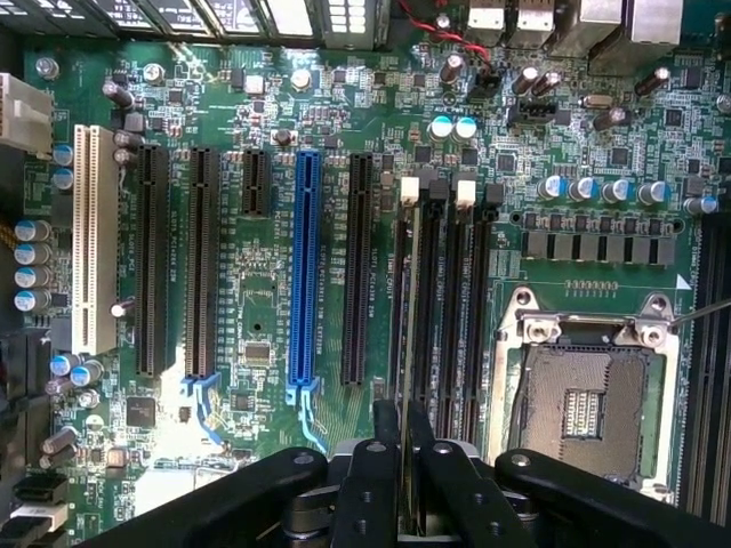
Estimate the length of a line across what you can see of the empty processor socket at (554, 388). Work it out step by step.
True size ~ 7.1 cm
Edges: (492, 384), (660, 396)
Size in pixels = sqrt((660 - 492)**2 + (396 - 384)**2) = 168 px
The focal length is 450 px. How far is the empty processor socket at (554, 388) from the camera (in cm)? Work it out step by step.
Distance from the camera = focal length * true size / size in pixels = 450 * 7.1 / 168 = 19.0 cm
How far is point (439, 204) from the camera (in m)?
0.168
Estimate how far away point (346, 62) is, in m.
0.178
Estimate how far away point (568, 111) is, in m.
0.179
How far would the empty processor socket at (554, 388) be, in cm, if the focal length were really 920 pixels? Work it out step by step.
Distance from the camera = focal length * true size / size in pixels = 920 * 7.1 / 168 = 38.9 cm
